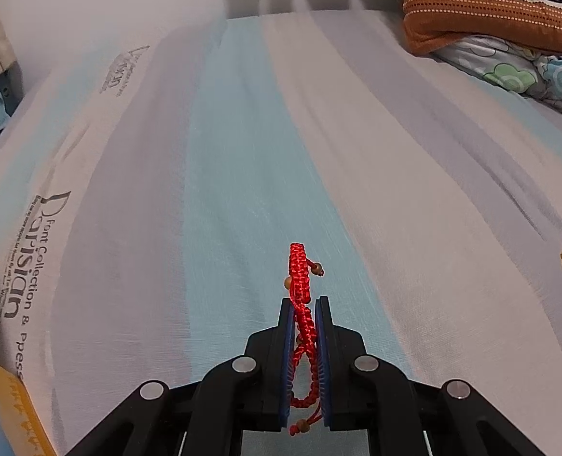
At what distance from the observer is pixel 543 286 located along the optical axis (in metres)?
0.191

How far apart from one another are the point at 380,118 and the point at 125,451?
0.437 metres

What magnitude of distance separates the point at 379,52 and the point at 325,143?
0.423 m

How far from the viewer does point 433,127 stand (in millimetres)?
372

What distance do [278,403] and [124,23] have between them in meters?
1.089

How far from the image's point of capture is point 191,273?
0.764 feet

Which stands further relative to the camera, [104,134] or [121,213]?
[104,134]

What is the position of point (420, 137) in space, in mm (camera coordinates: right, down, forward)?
(185, -124, 354)

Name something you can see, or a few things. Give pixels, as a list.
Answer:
- floral quilt (557, 81)
- red braided bracelet (301, 279)

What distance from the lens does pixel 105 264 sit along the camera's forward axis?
0.245m

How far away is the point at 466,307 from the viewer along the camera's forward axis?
190 millimetres

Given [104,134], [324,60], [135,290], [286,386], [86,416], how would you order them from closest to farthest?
[286,386] → [86,416] → [135,290] → [104,134] → [324,60]

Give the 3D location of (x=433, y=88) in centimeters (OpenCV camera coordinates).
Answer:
(28.7, -27.3, 47.1)

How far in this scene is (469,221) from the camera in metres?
0.250

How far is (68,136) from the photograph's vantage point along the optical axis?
1.481 feet

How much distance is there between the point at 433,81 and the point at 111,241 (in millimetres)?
618

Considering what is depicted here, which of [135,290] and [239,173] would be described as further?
[239,173]

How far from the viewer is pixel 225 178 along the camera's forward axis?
0.311 meters
